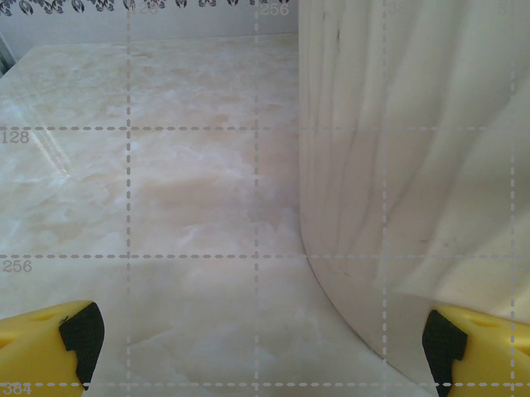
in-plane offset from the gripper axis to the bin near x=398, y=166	4 centimeters right / 4 centimeters up
